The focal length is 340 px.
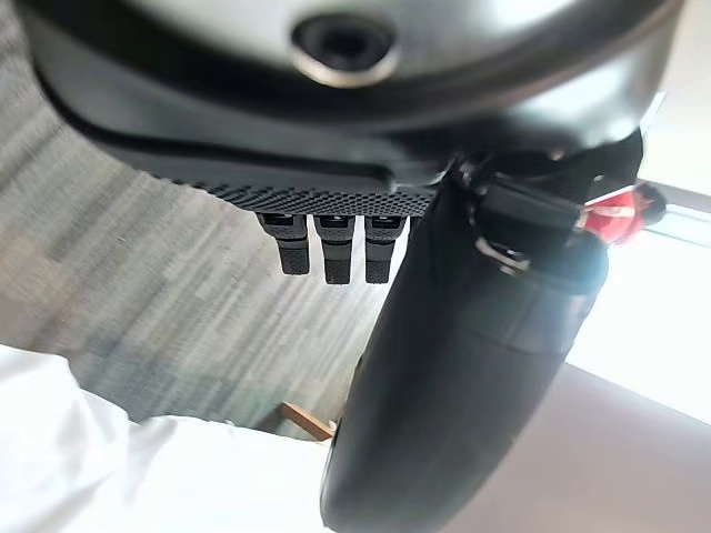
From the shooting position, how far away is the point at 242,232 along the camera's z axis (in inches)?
38.82

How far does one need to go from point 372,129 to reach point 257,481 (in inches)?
19.21

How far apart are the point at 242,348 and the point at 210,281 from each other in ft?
1.11

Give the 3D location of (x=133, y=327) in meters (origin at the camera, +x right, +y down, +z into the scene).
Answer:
(-0.577, 0.115, 0.819)

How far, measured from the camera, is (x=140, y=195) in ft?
2.35

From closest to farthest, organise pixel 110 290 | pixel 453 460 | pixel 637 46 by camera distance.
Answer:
1. pixel 637 46
2. pixel 453 460
3. pixel 110 290

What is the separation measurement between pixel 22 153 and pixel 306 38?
773 mm

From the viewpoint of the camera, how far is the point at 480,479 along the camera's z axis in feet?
0.23

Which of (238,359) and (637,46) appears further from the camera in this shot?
(238,359)

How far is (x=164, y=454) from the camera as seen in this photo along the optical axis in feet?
1.07

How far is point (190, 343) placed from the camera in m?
0.99

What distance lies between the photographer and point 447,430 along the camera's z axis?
2.45 inches

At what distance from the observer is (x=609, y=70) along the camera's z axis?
43 millimetres

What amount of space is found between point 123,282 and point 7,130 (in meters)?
0.34

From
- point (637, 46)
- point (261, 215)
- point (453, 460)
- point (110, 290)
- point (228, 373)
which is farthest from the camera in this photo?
point (228, 373)

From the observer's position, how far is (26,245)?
0.59m

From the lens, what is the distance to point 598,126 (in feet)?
0.16

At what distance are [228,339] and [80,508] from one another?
3.065ft

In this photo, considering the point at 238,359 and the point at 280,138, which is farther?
the point at 238,359

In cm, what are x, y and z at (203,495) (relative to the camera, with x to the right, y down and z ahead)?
(-16.7, 21.5, 33.5)

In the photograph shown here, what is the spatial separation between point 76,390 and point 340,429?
0.34m

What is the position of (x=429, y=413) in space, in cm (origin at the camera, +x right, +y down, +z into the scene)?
(1.1, 2.5, 6.2)

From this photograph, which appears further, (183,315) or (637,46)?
(183,315)
